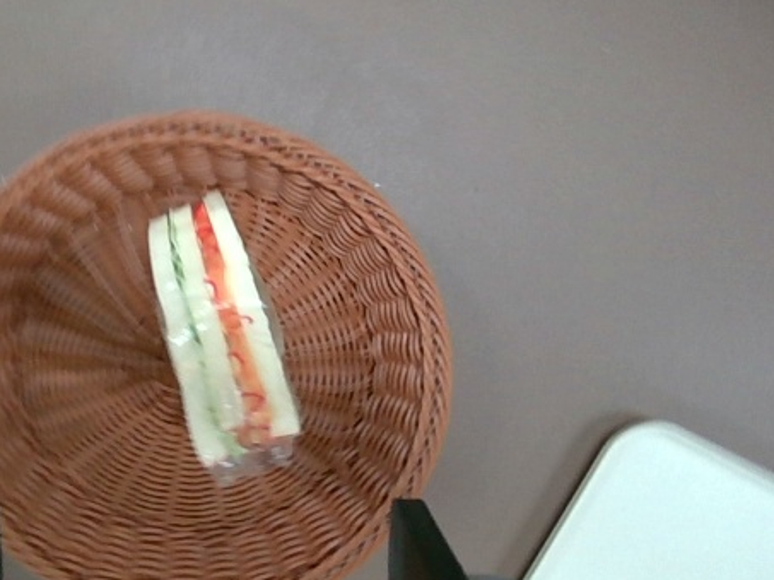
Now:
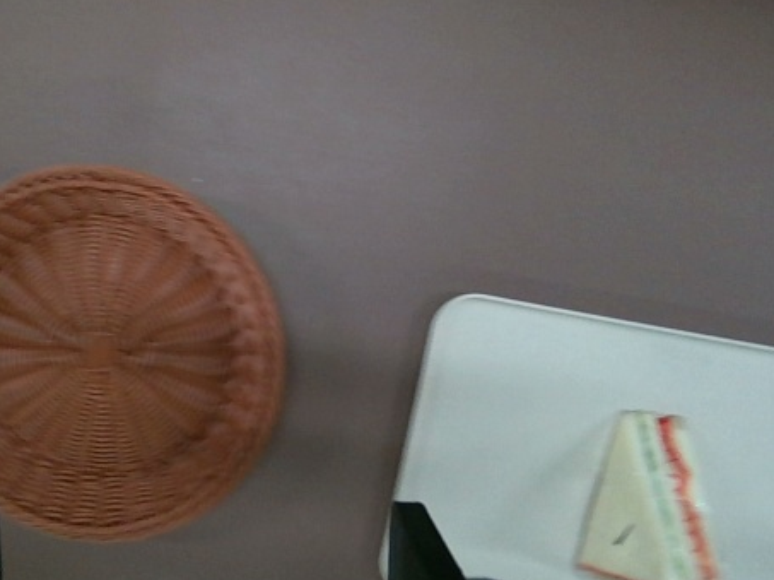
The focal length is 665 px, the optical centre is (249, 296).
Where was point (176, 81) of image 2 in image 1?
[391, 50]
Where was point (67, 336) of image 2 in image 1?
[149, 335]
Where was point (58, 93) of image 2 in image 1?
[233, 16]
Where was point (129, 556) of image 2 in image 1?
out of view
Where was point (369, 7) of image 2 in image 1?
[661, 35]
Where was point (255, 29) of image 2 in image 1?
[511, 17]
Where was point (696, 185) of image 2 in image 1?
out of view
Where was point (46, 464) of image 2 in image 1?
[72, 490]
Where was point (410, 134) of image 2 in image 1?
[656, 209]
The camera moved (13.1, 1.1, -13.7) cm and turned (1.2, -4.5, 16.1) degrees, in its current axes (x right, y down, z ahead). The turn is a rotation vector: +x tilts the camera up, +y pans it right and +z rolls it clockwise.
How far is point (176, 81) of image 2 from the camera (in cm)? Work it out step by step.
In image 1: (391, 50)
Lens distortion: small
Without the rotation = (391, 50) rotated by (-1.2, 4.5, -16.1) degrees = (371, 25)
Shift in x = 371 - 176 = 195 px
Pixels from centre = 371 - 249 = 122 px
Depth = (focal length · move right - pixels from centre · move ahead) / shift = (665 · 13.1 - 122 · (-13.7)) / 195 = (8711.5 - (-1671.4)) / 195 = 10382.9 / 195 = 53.2 cm
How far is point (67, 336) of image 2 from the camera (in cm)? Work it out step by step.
In image 1: (149, 335)
Lens distortion: small
Without the rotation = (149, 335) rotated by (-1.2, 4.5, -16.1) degrees = (218, 367)
Shift in x = 218 - 67 = 151 px
Pixels from centre = 218 - 249 = -31 px
Depth = (focal length · move right - pixels from centre · move ahead) / shift = (665 · 13.1 - (-31) · (-13.7)) / 151 = (8711.5 - 424.7) / 151 = 8286.8 / 151 = 54.9 cm
